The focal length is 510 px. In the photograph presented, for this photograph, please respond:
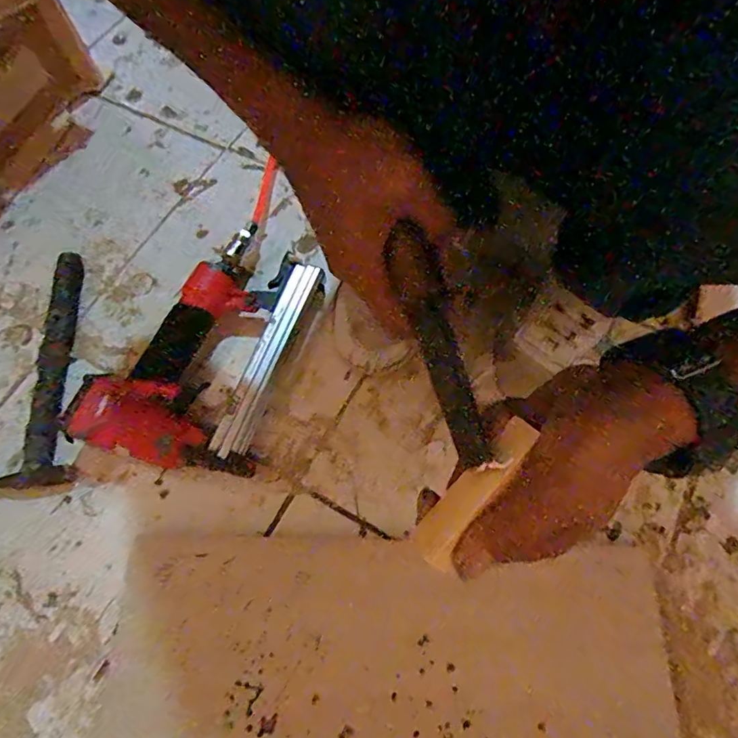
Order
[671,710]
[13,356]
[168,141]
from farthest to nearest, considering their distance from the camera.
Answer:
[168,141]
[13,356]
[671,710]

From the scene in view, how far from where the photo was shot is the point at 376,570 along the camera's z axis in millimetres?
417

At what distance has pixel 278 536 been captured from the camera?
431 mm

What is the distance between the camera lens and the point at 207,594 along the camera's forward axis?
41.1 centimetres

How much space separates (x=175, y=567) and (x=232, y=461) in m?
0.097

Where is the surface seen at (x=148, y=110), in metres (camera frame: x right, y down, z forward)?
(-0.275, -0.322, 0.633)

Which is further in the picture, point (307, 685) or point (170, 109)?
point (170, 109)

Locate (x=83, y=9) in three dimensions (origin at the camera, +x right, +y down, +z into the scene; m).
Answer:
(-0.391, -0.493, 0.695)

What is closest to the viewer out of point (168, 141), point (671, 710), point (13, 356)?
point (671, 710)

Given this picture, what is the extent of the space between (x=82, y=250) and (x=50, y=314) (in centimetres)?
8.4

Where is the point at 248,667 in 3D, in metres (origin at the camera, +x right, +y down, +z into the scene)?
(-0.091, 0.226, 0.385)

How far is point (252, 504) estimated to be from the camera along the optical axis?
17.40 inches

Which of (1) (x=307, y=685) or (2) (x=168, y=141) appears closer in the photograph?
(1) (x=307, y=685)

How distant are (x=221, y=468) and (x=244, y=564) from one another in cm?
8.4

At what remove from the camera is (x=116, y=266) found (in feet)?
1.794

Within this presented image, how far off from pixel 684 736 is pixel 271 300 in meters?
0.477

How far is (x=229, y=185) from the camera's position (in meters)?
0.581

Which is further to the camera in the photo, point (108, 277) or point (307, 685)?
point (108, 277)

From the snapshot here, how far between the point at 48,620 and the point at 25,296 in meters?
0.323

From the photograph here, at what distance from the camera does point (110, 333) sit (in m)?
0.513

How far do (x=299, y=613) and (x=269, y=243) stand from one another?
0.369 metres

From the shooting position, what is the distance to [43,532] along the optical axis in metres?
0.441

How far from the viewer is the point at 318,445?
1.519ft
